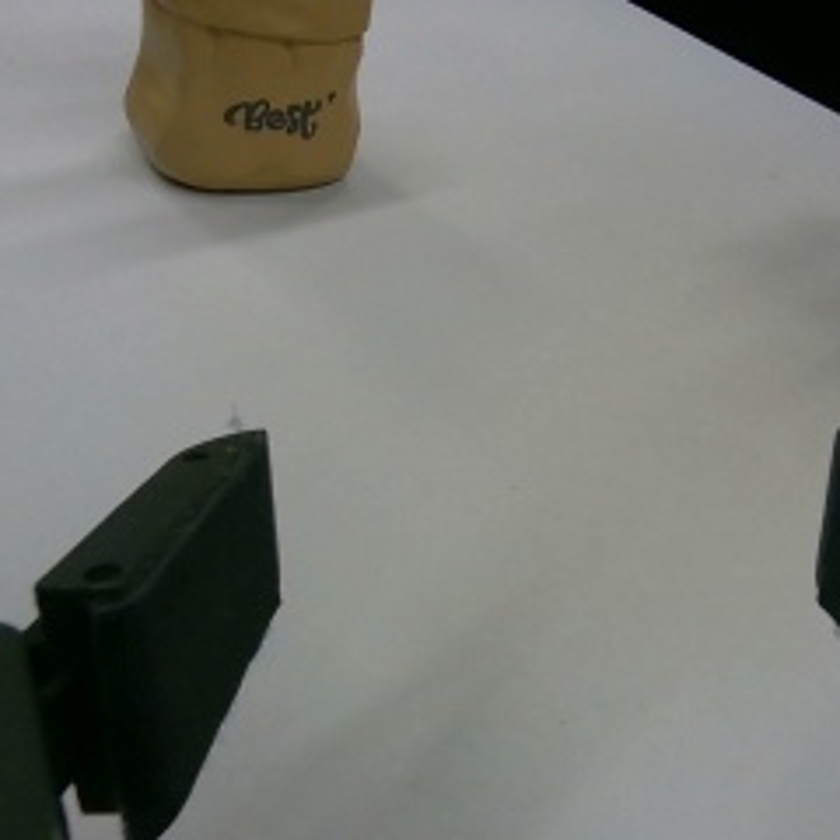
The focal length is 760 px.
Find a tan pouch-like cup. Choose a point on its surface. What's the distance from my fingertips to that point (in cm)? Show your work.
Where the fingertips would meet: at (559, 463), depth ≈ 11.2 cm
Tan pouch-like cup: at (239, 96), depth ≈ 25.1 cm
Forward = object depth - fingertip depth = 25.1 - 11.2 = 13.9 cm
Right of the fingertips ≈ -9.3 cm
Down from the fingertips ≈ -11.4 cm
Total distance = sqrt(forward^2 + right^2 + down^2) = sqrt(13.9^2 + (-9.3)^2 + (-11.4)^2) = 20.2 cm
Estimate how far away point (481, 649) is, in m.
0.174
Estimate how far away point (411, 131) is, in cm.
35.3
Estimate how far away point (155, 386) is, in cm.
20.6
